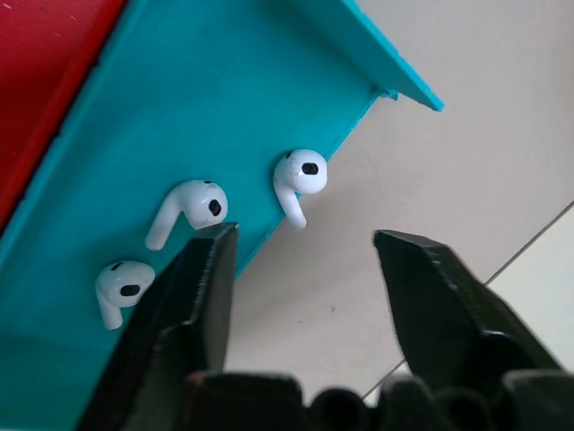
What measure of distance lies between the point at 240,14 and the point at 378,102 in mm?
57

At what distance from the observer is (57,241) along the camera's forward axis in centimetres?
11.3

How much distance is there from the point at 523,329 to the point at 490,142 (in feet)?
0.368

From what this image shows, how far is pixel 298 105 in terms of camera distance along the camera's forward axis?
0.408ft

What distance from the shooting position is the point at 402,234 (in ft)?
0.330

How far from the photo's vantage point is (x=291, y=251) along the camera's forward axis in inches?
5.84

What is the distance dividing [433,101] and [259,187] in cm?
6.6

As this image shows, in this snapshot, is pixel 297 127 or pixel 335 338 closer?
pixel 297 127

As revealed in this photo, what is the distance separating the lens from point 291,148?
13.1cm

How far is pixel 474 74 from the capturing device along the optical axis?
0.133 m

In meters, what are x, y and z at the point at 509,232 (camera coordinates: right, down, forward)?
(0.120, 0.009, 0.185)

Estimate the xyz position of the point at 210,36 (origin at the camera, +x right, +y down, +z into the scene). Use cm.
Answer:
(-2.1, -5.2, 10.3)

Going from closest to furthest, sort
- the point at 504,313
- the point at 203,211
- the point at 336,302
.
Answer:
the point at 504,313, the point at 203,211, the point at 336,302

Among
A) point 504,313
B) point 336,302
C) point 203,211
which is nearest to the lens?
point 504,313

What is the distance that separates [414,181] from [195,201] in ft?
0.299

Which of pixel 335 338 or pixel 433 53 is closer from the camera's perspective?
pixel 433 53

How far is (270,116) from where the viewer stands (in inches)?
4.84

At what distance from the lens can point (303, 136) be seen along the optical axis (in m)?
0.131

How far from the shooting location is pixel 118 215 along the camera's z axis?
0.119 meters

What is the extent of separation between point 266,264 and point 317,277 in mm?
25

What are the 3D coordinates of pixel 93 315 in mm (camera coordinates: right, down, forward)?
(-72, 39, 135)

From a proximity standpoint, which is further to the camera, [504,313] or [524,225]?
[524,225]

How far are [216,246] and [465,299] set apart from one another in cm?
5.1
